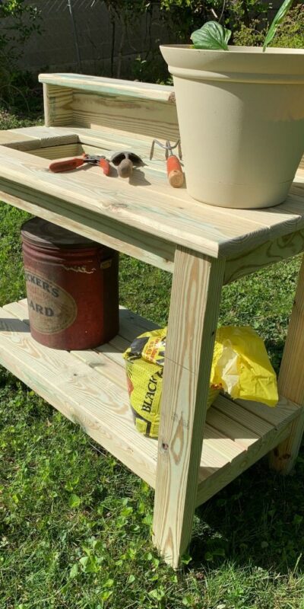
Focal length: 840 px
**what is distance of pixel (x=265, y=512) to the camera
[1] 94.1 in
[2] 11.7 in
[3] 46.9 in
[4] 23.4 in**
1

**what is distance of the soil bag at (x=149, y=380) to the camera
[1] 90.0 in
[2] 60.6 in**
1

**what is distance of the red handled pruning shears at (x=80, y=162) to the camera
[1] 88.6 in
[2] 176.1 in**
1

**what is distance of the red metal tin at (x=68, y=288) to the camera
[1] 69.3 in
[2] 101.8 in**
2

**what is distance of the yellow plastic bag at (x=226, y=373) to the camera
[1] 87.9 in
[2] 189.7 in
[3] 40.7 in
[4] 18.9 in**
1

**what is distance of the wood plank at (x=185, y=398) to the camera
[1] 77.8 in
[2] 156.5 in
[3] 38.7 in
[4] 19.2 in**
1

